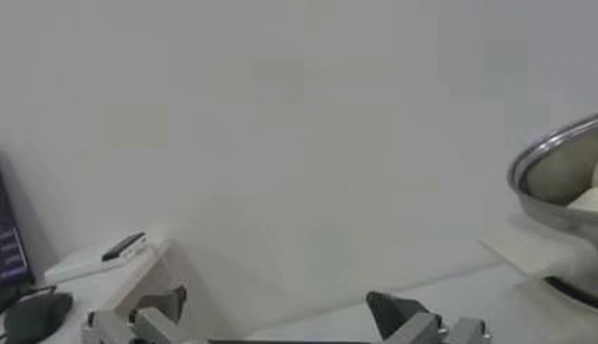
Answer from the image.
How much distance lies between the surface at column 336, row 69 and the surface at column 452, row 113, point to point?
It's about 176 mm.
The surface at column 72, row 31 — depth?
I'd estimate 704 mm.
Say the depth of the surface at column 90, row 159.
Close to 741 mm.
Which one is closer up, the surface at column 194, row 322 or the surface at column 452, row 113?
The surface at column 452, row 113.
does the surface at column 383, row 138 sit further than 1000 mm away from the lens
no
